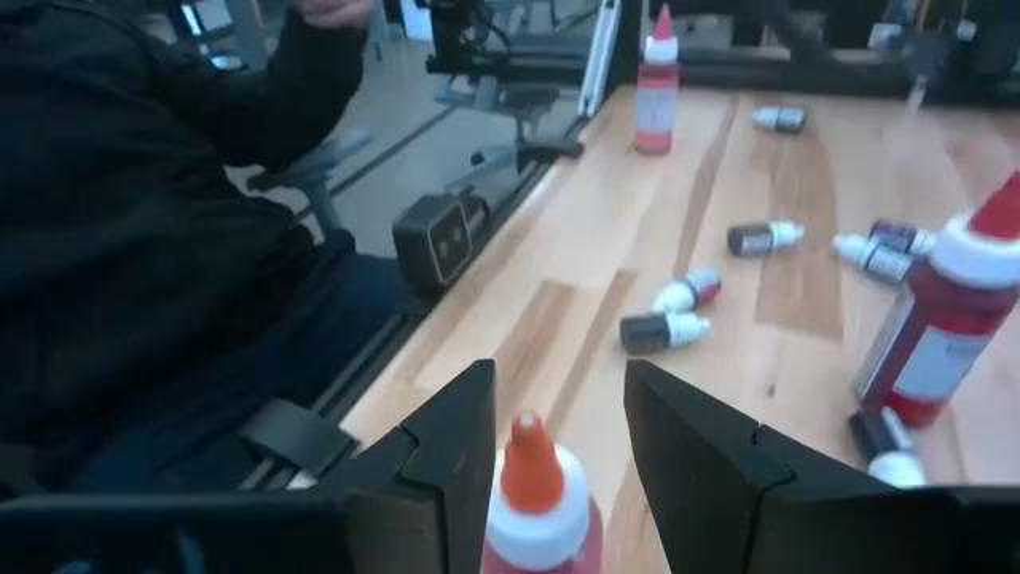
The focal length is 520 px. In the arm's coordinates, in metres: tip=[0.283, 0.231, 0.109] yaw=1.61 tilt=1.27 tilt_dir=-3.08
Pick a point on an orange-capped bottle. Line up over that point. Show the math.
Orange-capped bottle: pixel (544, 528)
Spot straight below the gripper: (559, 460)
Offset right in the picture ≈ -0.005 m
Offset up in the picture ≈ -0.015 m
Picture right, in the arm's axes = (cos(yaw), sin(yaw)) = (cos(1.61), sin(1.61)) = (-0.039, 0.999)
Picture up, in the arm's axes = (-sin(yaw), cos(yaw)) = (-0.999, -0.039)
Move = offset right × picture right + offset up × picture up = -0.005 × (-0.039, 0.999) + (-0.015) × (-0.999, -0.039) = (0.015, -0.004) m
Target = tip + move = (0.283, 0.231) + (0.015, -0.004) = (0.298, 0.227) m
Distance to move = √(0.015² + (-0.004)²) = 0.016 m
Lined up already (within 0.02 m)? 0.016 < 0.02, so yes
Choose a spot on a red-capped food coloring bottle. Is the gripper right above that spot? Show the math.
Red-capped food coloring bottle: pixel (657, 94)
Spot straight below the gripper: (559, 460)
Offset right in the picture ≈ 0.111 m
Offset up in the picture ≈ 0.384 m
Picture right, in the arm's axes = (cos(yaw), sin(yaw)) = (cos(1.61), sin(1.61)) = (-0.039, 0.999)
Picture up, in the arm's axes = (-sin(yaw), cos(yaw)) = (-0.999, -0.039)
Move = offset right × picture right + offset up × picture up = 0.111 × (-0.039, 0.999) + 0.384 × (-0.999, -0.039) = (-0.388, 0.096) m
Target = tip + move = (0.283, 0.231) + (-0.388, 0.096) = (-0.105, 0.327) m
Distance to move = √((-0.388)² + 0.096²) = 0.400 m
Lined up (within 0.02 m)? 0.400 ≥ 0.02, so no
